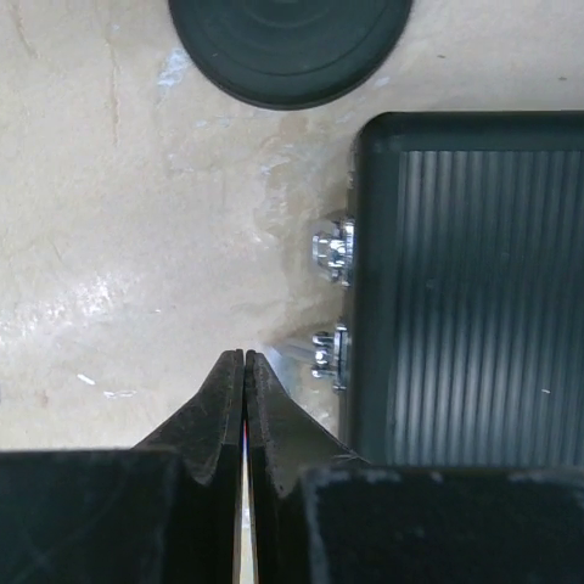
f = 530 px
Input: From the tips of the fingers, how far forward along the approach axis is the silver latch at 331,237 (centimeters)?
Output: 8.2cm
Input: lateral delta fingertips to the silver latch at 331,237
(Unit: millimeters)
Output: Right 35mm
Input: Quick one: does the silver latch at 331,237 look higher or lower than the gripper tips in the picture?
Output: Higher
